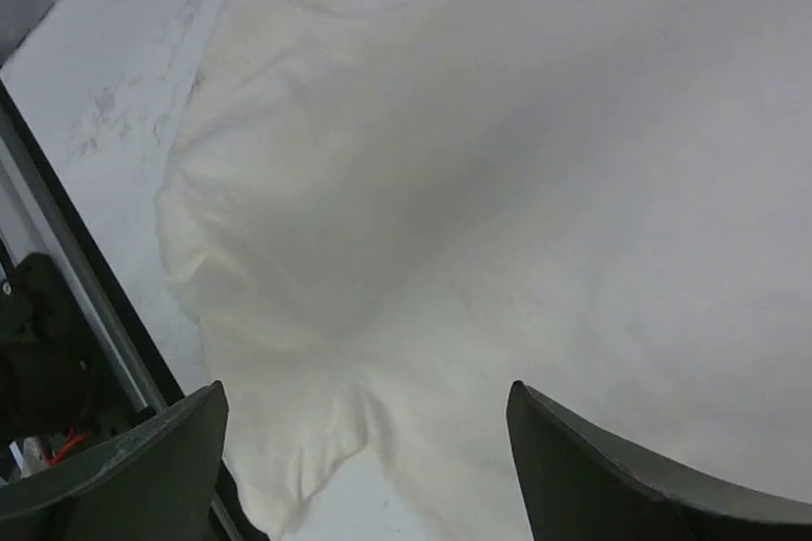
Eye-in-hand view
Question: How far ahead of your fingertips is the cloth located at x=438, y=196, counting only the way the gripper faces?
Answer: 180 mm more.

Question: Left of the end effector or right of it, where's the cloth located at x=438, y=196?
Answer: Easy: right.

